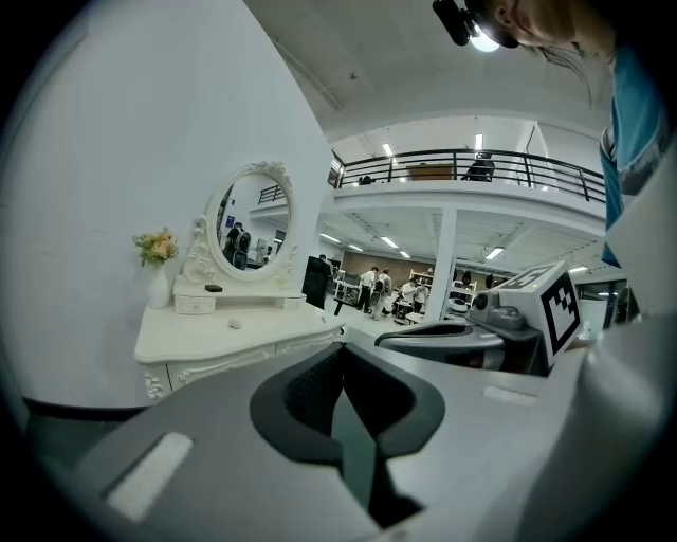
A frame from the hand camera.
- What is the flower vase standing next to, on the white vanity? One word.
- mirror
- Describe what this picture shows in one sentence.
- A wide-angle gripper view of a white vanity with an oval mirror and a vase of flowers, with a second gripper carrying a black-and-white marker on the right and people working in a large hall behind.
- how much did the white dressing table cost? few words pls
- Can't tell from the photo.
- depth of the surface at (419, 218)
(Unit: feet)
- 10 ft
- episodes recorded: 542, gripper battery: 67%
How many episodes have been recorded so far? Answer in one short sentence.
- 542 episodes have been recorded.
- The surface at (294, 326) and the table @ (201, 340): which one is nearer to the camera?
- the table @ (201, 340)
